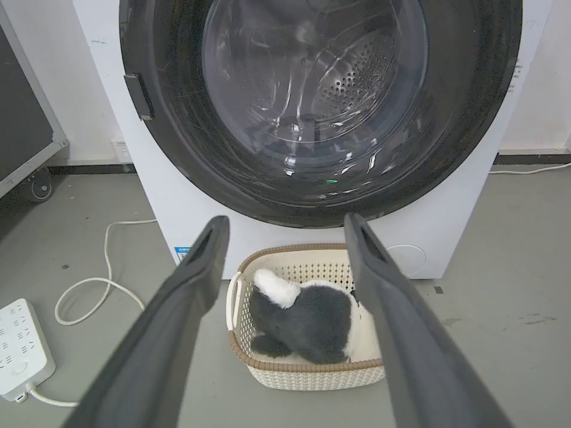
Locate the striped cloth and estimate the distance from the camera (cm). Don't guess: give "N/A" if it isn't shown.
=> N/A
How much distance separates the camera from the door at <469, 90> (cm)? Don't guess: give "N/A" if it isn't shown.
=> 34.7 centimeters.
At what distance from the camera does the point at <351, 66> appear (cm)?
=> 41.5 centimeters.
